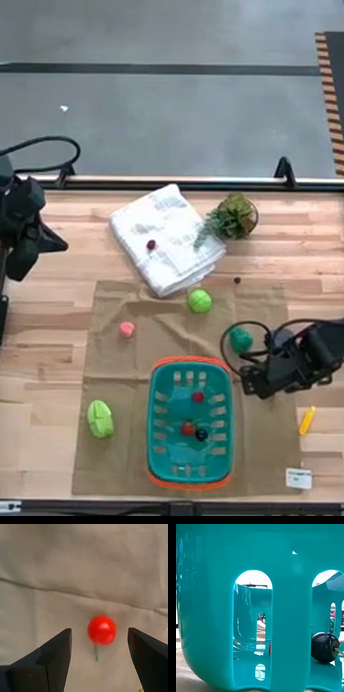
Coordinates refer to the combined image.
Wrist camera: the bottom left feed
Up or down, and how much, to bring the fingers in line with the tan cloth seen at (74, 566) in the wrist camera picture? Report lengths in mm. up by 44
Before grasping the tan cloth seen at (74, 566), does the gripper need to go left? yes
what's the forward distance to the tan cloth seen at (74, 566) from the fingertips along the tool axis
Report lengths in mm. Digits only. 31
